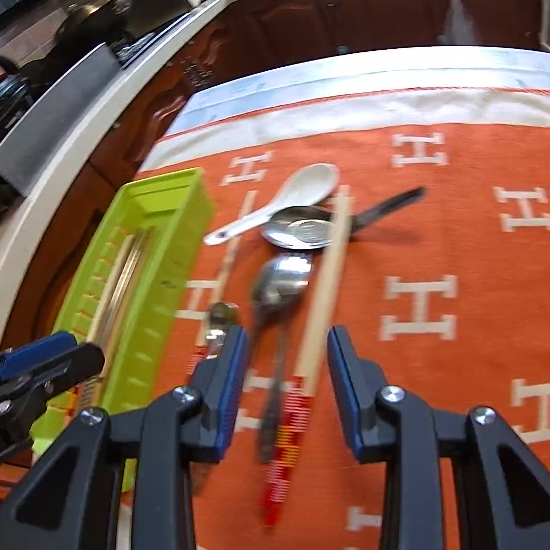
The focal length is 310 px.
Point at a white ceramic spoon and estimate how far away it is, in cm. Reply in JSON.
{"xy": [312, 182], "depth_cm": 26.0}
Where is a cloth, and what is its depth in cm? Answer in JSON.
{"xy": [537, 287], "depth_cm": 15.7}
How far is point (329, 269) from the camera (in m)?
0.211
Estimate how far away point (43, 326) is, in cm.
33.5
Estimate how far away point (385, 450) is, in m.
0.065
